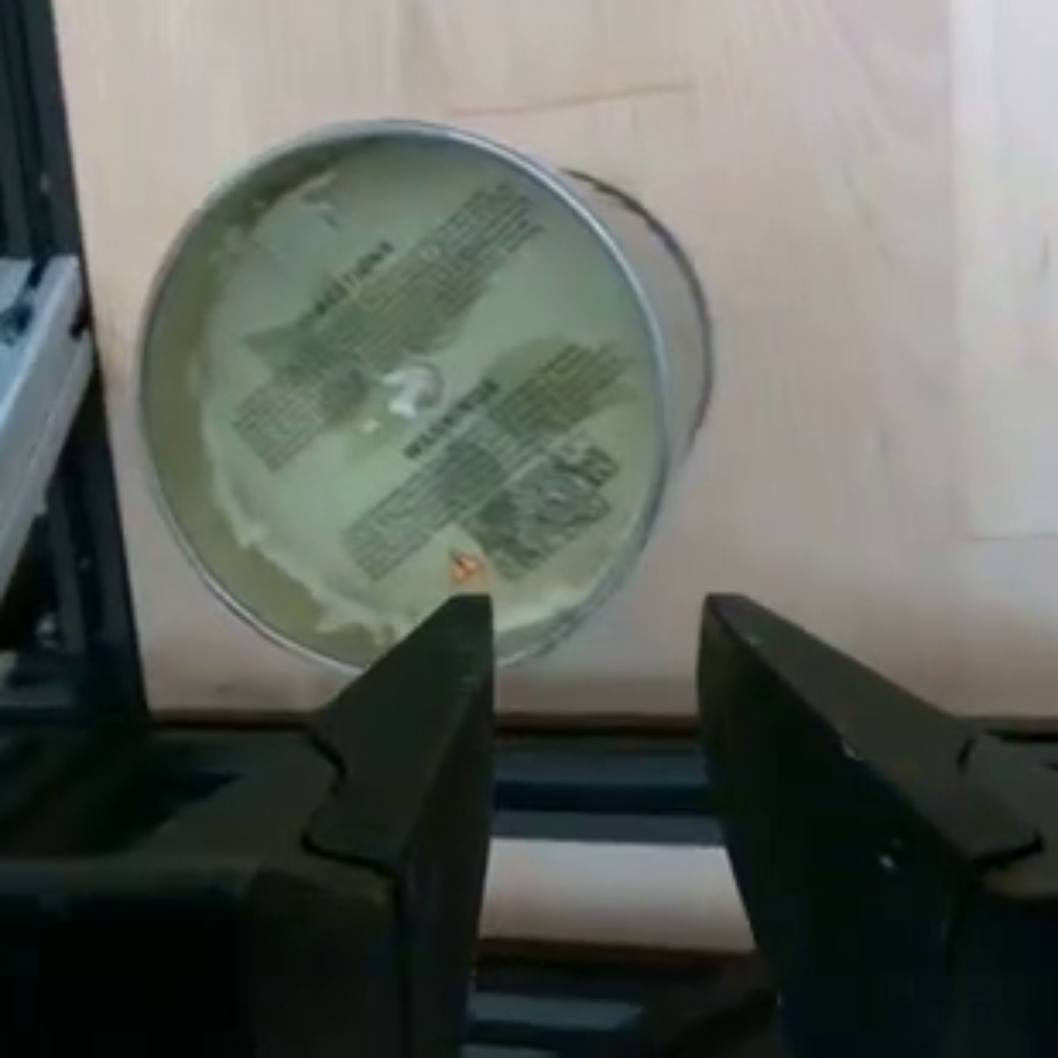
[request] Is the greenish-gold jar candle more than 20 cm wide, edge to edge?
[reply] no
[request] How far does the greenish-gold jar candle lie from the point of view of this shot in cm?
[reply] 16.0 cm
